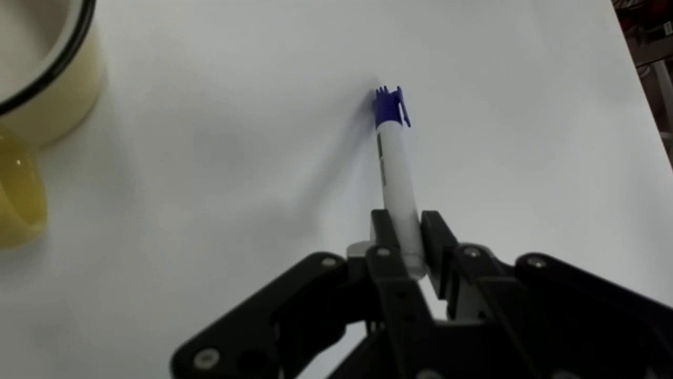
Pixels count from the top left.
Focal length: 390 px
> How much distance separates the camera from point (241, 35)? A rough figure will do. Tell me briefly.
Depth: 204mm.
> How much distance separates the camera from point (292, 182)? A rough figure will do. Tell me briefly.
Depth: 216mm.
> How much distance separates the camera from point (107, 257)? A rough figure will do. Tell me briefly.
Depth: 176mm.
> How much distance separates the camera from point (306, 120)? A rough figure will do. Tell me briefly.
Depth: 221mm.
